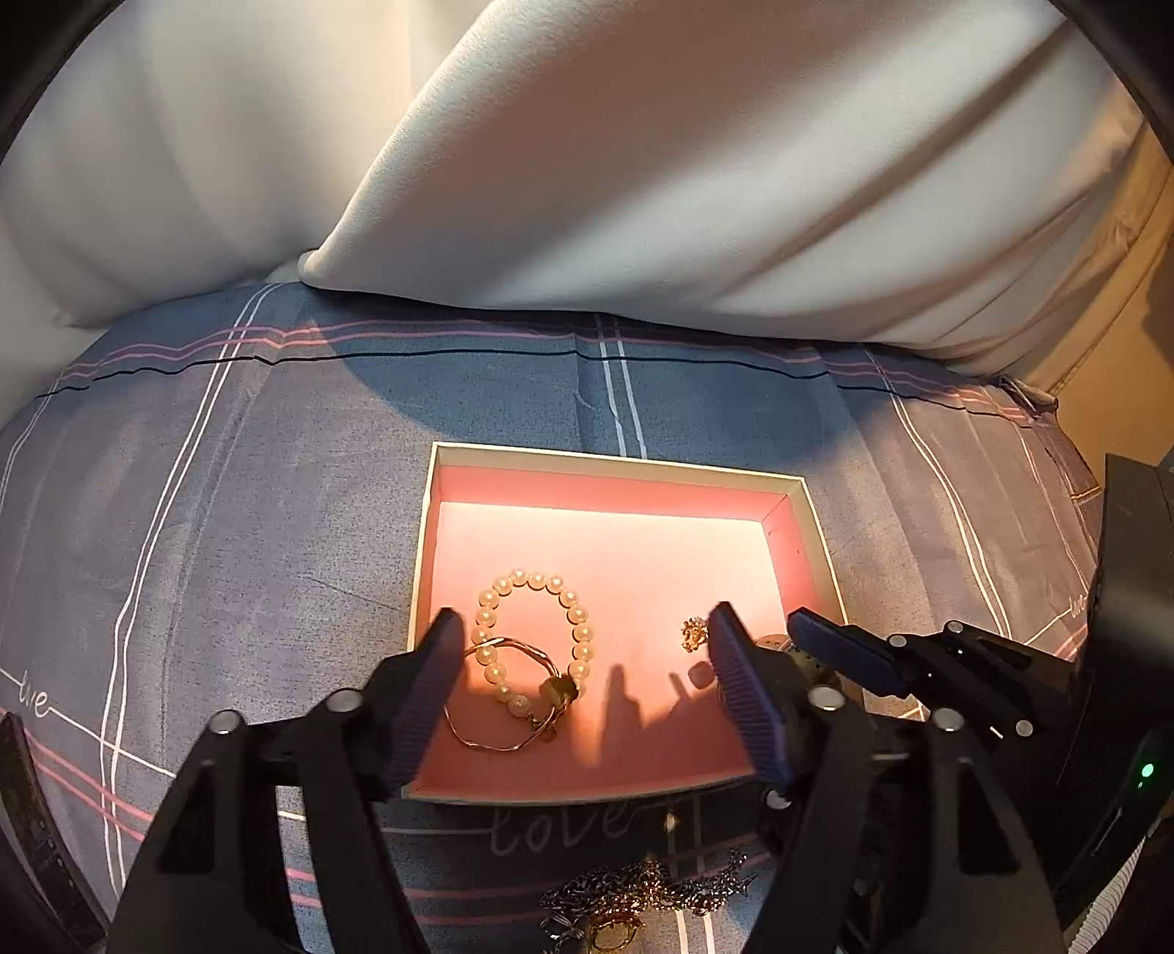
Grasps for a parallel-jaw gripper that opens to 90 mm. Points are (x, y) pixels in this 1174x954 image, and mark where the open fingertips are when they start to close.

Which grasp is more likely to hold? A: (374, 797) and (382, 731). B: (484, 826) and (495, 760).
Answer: B

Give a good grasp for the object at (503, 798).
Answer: [[581, 762], [584, 820]]

